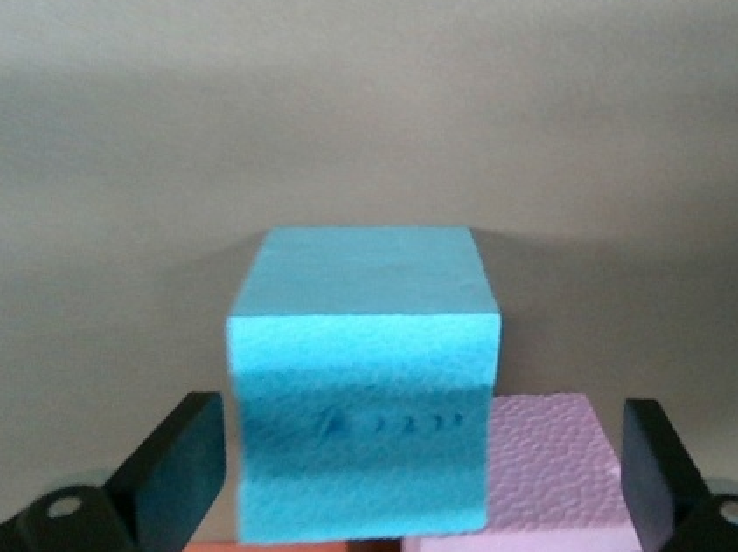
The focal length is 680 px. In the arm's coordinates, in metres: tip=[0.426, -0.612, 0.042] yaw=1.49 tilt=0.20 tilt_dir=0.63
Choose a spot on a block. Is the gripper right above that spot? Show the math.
Block: at (362, 331)
Where the gripper would land: (424, 432)
Error right in the image: about -0.013 m
Error up in the image: about 0.033 m
Image right, in the arm's axes = (cos(yaw), sin(yaw)) = (cos(1.49), sin(1.49)) = (0.081, 0.997)
Image up, in the arm's axes = (-sin(yaw), cos(yaw)) = (-0.997, 0.081)
Move = error right * image right + error up * image up = -0.013 * (0.081, 0.997) + 0.033 * (-0.997, 0.081) = (-0.034, -0.010) m
Target = tip + move = (0.426, -0.612) + (-0.034, -0.010) = (0.392, -0.622) m
Distance to move = sqrt((-0.034)^2 + (-0.010)^2) = 0.035 m
Lined up (within 0.02 m)? 0.035 >= 0.02, so no
